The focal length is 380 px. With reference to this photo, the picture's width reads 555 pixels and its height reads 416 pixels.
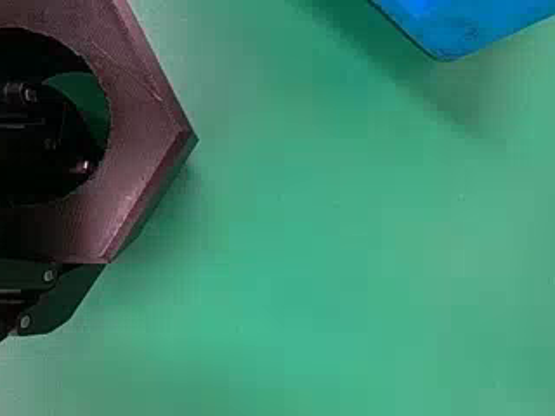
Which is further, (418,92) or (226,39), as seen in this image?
(418,92)

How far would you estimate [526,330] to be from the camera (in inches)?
11.29

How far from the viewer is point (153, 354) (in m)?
0.175

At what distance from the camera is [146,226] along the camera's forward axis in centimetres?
17.5

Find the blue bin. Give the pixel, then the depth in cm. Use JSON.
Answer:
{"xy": [477, 25], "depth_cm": 21.2}

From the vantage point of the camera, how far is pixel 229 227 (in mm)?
192

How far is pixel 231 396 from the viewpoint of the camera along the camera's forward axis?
19.0cm

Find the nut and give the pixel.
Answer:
[146,113]

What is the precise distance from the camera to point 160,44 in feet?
0.590

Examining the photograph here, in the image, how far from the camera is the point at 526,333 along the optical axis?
0.287 meters

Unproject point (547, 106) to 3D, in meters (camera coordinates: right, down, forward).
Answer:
(0.213, -0.080, 0.301)

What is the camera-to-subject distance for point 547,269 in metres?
0.298

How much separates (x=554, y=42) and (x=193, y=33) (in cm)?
29.4

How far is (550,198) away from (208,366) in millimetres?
289

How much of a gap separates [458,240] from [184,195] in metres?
0.187

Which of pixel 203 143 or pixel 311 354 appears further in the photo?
pixel 311 354

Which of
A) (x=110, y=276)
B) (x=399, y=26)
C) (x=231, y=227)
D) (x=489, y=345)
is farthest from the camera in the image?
(x=489, y=345)

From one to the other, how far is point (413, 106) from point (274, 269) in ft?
0.458

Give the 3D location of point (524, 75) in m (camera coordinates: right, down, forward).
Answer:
(0.188, -0.101, 0.290)
